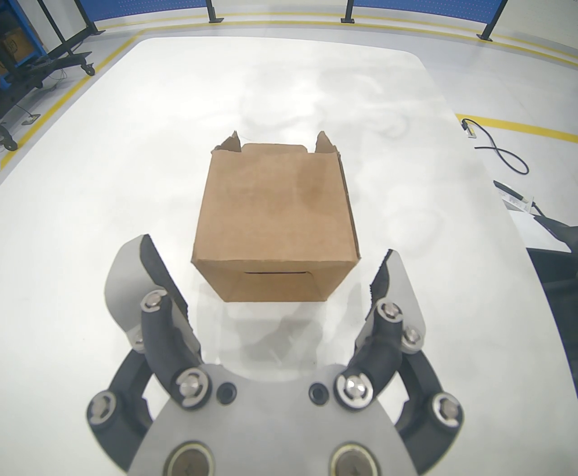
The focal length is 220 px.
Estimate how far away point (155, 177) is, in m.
0.236
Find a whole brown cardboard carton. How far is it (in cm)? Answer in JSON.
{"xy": [276, 228], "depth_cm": 10.8}
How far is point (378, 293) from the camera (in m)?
0.100
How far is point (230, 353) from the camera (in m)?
0.152
